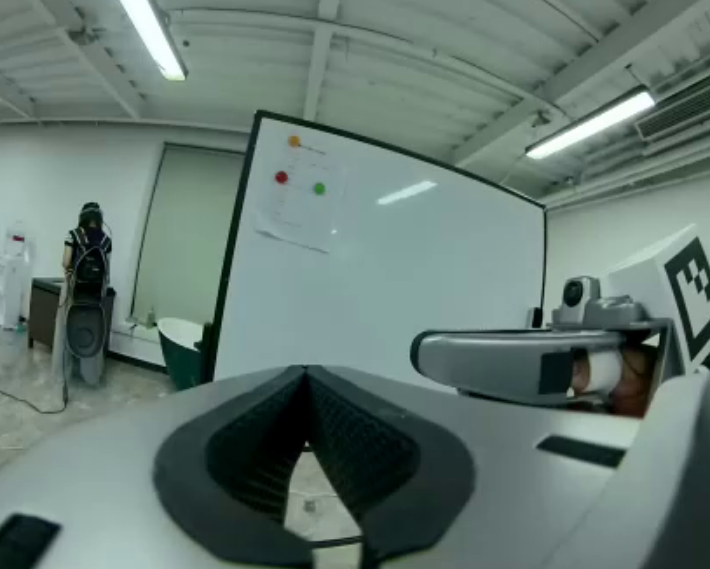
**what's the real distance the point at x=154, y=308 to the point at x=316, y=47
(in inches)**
115

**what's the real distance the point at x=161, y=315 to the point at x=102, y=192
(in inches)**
64

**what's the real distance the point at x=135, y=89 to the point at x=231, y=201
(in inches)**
65

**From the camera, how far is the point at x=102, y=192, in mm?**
2022

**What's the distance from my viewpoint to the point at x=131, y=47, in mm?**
1112

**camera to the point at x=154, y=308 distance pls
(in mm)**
2378

